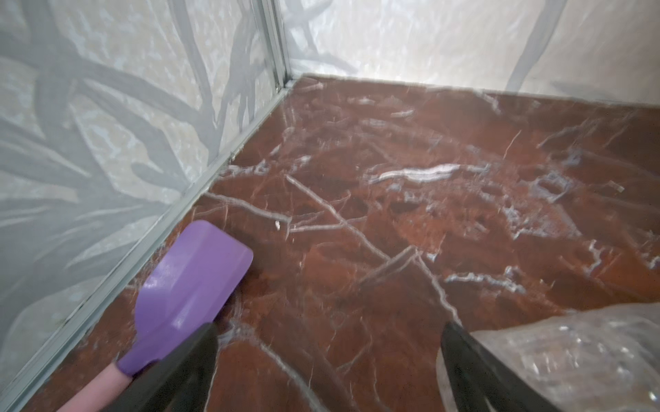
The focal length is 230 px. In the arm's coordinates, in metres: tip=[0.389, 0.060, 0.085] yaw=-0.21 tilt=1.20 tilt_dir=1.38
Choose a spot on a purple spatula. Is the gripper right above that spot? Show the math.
Purple spatula: at (191, 284)
Spot straight below the gripper: (335, 372)
Gap right in the image ≈ -0.104 m
Gap up in the image ≈ 0.050 m
Image right, in the arm's axes = (cos(yaw), sin(yaw)) = (cos(-0.21), sin(-0.21)) = (0.978, -0.208)
Image up, in the arm's axes = (-sin(yaw), cos(yaw)) = (0.208, 0.978)
Move = gap right × image right + gap up × image up = -0.104 × (0.978, -0.208) + 0.050 × (0.208, 0.978) = (-0.091, 0.071) m
Target = tip + move = (0.389, 0.060) + (-0.091, 0.071) = (0.298, 0.131) m
Distance to move = √((-0.091)² + 0.071²) = 0.115 m
Lined up (within 0.02 m)? 0.115 ≥ 0.02, so no
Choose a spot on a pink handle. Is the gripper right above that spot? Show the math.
Pink handle: at (95, 397)
Spot straight below the gripper: (335, 372)
Gap right in the image ≈ -0.143 m
Gap up in the image ≈ -0.010 m
Image right, in the arm's axes = (cos(yaw), sin(yaw)) = (cos(-0.21), sin(-0.21)) = (0.978, -0.208)
Image up, in the arm's axes = (-sin(yaw), cos(yaw)) = (0.208, 0.978)
Move = gap right × image right + gap up × image up = -0.143 × (0.978, -0.208) + (-0.010) × (0.208, 0.978) = (-0.142, 0.020) m
Target = tip + move = (0.389, 0.060) + (-0.142, 0.020) = (0.247, 0.080) m
Distance to move = √((-0.142)² + 0.020²) = 0.143 m
Lined up (within 0.02 m)? 0.143 ≥ 0.02, so no
